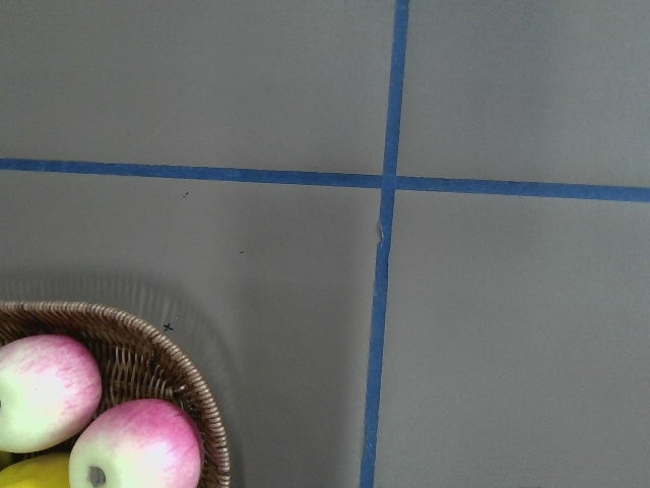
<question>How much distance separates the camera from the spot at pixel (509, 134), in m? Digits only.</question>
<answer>0.337</answer>
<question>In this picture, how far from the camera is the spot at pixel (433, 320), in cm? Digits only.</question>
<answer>34.4</answer>
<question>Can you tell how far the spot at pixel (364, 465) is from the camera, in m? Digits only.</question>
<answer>0.350</answer>
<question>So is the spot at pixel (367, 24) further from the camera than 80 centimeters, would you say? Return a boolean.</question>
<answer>False</answer>
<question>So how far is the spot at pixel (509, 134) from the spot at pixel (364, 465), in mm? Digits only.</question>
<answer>265</answer>
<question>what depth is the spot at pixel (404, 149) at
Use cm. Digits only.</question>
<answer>34.9</answer>
